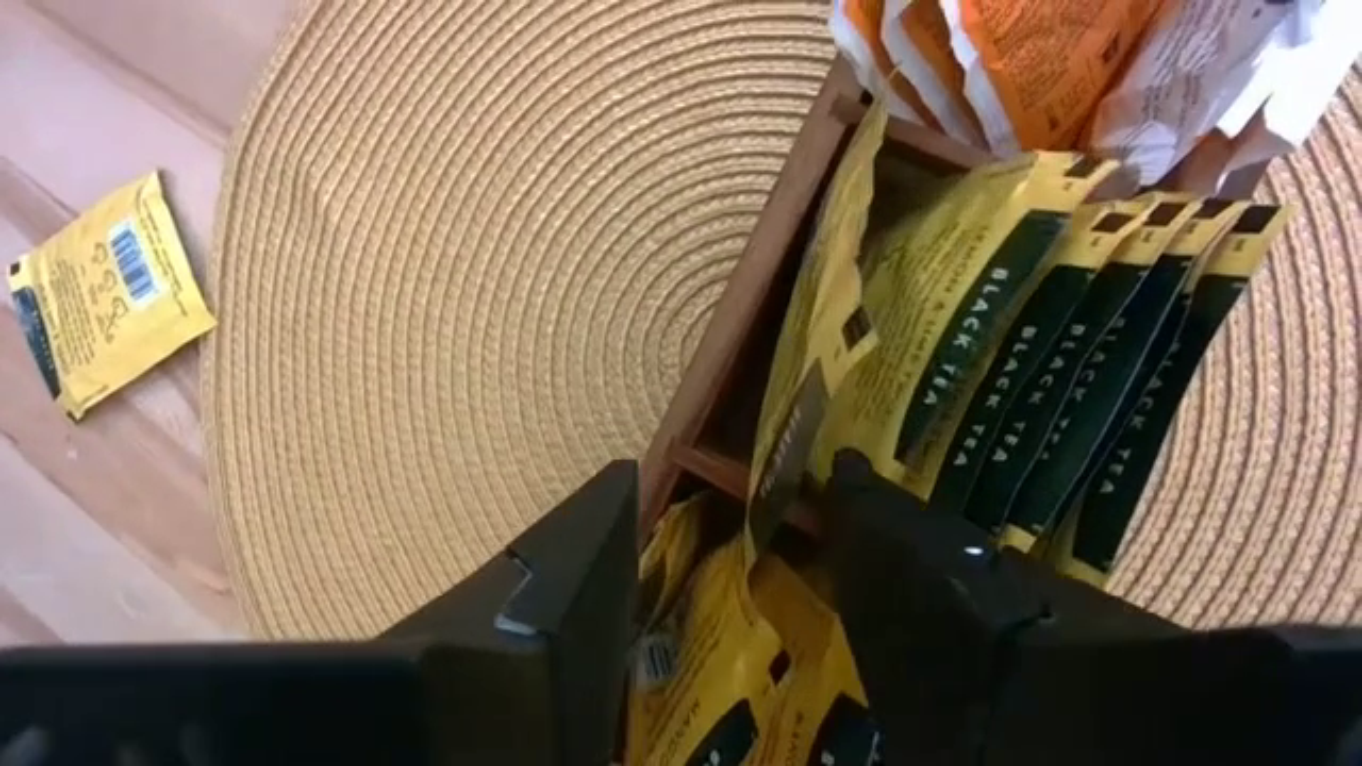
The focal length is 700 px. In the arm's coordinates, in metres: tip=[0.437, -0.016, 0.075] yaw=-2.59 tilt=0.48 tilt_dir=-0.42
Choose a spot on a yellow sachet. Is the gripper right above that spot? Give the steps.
Yellow sachet: at (111, 309)
Going straight down, the gripper lands at: (750, 491)
Offset right in the image ≈ -0.227 m
Offset up in the image ≈ 0.045 m
Image right, in the arm's axes = (cos(yaw), sin(yaw)) = (cos(-2.59), sin(-2.59)) = (-0.852, -0.524)
Image up, in the arm's axes = (-sin(yaw), cos(yaw)) = (0.524, -0.852)
Move = offset right · image right + offset up · image up = -0.227 · (-0.852, -0.524) + 0.045 · (0.524, -0.852) = (0.217, 0.081) m
Goal = tip + move = (0.437, -0.016) + (0.217, 0.081) = (0.654, 0.065) m
Length of the move = √(0.217² + 0.081²) = 0.232 m
Lined up (within 0.02 m)? 0.232 ≥ 0.02, so no
